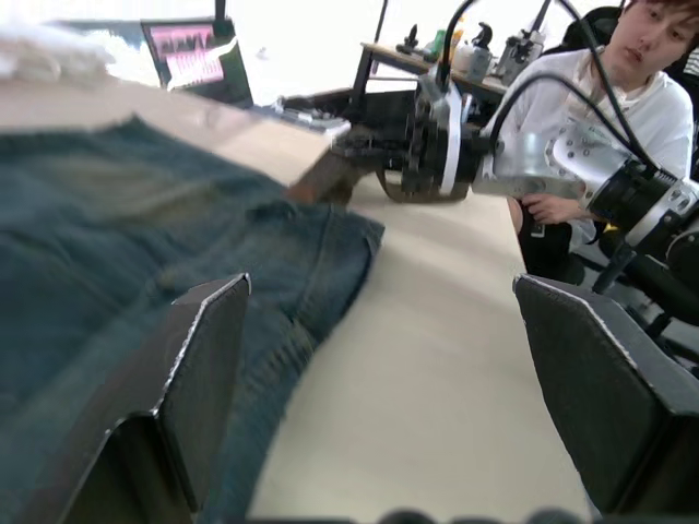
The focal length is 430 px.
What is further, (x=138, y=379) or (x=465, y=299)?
(x=465, y=299)

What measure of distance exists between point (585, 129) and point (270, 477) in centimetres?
37.6

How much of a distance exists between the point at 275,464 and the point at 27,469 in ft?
0.349

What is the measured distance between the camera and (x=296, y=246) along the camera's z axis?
362mm

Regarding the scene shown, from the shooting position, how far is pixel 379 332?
32.0 centimetres

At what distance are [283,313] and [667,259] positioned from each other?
1.022 ft

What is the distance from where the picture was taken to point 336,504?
0.206 m

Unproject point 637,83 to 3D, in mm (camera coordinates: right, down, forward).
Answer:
(685, -404, 993)

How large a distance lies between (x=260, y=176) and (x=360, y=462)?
345mm

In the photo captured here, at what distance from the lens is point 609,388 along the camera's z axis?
0.222 ft

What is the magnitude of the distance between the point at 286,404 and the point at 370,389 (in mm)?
62

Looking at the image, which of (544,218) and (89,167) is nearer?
(89,167)

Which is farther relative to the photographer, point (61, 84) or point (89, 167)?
point (61, 84)

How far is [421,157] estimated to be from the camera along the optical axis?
0.390 metres

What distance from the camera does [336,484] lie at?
0.706 ft

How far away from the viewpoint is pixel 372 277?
14.95 inches

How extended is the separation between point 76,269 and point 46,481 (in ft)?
0.895

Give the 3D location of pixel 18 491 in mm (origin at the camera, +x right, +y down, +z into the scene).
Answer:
(-131, 95, 170)

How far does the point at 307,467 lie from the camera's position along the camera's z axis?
0.722ft

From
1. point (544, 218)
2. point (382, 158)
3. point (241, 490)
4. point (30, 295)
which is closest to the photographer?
point (241, 490)

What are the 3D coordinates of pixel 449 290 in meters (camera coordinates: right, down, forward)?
(0.092, 0.031, 0.384)

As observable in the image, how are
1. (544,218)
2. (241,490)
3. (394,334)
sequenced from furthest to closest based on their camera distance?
(544,218) > (394,334) > (241,490)

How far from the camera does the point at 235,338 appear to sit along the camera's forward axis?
0.092 metres
